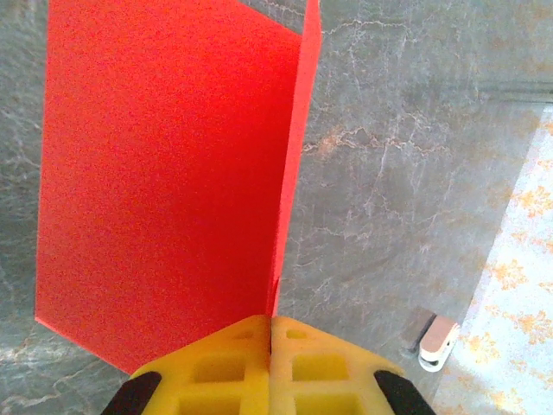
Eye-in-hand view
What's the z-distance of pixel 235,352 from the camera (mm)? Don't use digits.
Seventy-one millimetres.

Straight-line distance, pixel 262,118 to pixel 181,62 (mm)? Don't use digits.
Thirty-three millimetres.

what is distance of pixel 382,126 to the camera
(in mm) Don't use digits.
Two hundred one millimetres.

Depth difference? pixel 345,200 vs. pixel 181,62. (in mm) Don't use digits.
Ninety-three millimetres.

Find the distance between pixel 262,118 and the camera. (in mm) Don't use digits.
One hundred twenty millimetres.

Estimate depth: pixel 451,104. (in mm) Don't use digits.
Two hundred seventy millimetres.

